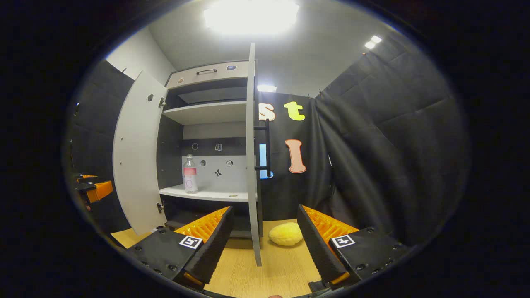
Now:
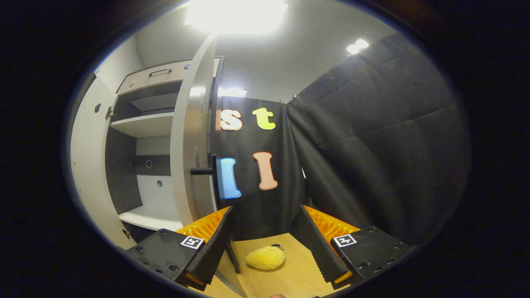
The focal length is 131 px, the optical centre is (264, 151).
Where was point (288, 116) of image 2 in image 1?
[316, 109]
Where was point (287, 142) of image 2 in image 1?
[316, 132]
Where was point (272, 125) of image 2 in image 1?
[302, 116]
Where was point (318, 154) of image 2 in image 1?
[342, 143]
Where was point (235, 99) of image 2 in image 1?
[267, 94]
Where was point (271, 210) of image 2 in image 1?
[299, 192]
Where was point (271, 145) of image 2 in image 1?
[301, 134]
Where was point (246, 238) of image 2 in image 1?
[273, 216]
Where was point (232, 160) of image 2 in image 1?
[267, 146]
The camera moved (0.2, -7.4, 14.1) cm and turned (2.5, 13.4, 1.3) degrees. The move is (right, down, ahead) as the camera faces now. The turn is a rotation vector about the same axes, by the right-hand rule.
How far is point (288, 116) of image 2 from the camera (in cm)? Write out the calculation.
Match in image 1: (316, 109)
Lens distortion: too large to triangulate
Estimated depth: about 129.5 cm
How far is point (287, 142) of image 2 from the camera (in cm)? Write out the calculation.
Match in image 1: (316, 132)
Lens distortion: small
Without the rotation = (316, 132) rotated by (-2.5, -13.4, -1.3) degrees = (282, 138)
Shift in x = 282 - 287 = -5 px, too small to triangulate
Estimated depth: about 115.1 cm
